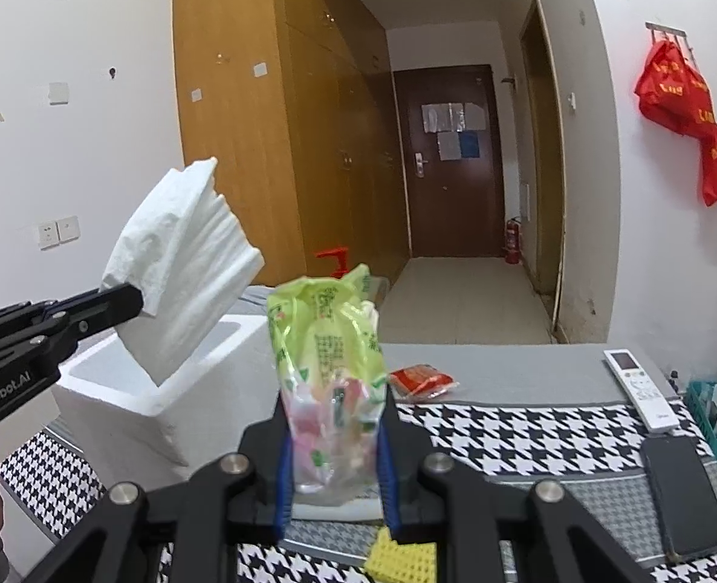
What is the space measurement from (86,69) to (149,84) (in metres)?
0.367

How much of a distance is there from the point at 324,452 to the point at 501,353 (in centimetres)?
51.6

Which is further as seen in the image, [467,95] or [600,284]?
[467,95]

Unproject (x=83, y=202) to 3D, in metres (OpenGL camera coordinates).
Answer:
(-1.021, 0.340, -1.080)

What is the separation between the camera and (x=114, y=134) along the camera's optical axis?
1176 millimetres

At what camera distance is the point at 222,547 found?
0.052 meters

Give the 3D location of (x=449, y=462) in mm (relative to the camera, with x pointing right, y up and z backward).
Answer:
(22, -40, -79)

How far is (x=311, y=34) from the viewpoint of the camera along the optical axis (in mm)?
1582

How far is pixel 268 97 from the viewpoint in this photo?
1388mm

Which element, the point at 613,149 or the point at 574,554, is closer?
the point at 574,554

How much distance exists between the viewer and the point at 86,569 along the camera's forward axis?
4.2cm

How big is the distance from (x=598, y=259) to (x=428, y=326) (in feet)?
4.190

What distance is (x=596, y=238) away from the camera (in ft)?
4.367

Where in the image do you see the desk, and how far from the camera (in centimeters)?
(546, 376), 47.5 centimeters

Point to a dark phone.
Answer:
(688, 497)

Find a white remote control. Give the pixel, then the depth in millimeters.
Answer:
(640,382), 384 millimeters

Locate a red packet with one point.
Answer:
[422, 380]

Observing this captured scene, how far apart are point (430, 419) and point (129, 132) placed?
158.1 cm

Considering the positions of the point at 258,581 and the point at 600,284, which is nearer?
the point at 258,581

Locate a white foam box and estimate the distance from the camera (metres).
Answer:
[141, 400], 0.227 metres

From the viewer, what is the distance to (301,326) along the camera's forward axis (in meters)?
0.115

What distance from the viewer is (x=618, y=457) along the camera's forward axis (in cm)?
30.2
